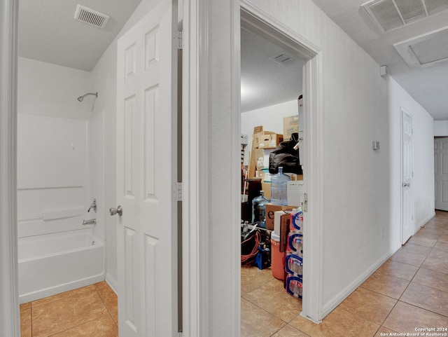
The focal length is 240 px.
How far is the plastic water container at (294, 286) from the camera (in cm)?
219.5
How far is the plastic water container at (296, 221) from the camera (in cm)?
218.6
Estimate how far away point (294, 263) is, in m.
2.191
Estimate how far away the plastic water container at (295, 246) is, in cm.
218.9
